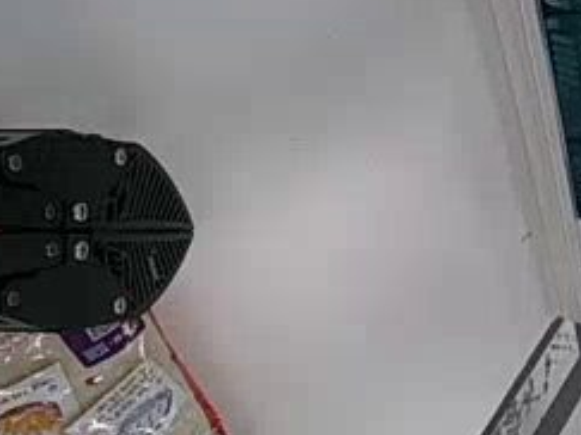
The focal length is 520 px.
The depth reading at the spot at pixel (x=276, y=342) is 30 cm.
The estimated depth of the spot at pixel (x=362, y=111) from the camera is 31 cm.
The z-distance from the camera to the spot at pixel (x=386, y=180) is 34 cm.
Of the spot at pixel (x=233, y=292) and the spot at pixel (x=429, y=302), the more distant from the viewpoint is the spot at pixel (x=429, y=302).
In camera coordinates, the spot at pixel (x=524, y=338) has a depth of 51 cm.
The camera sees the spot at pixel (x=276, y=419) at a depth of 32 cm.
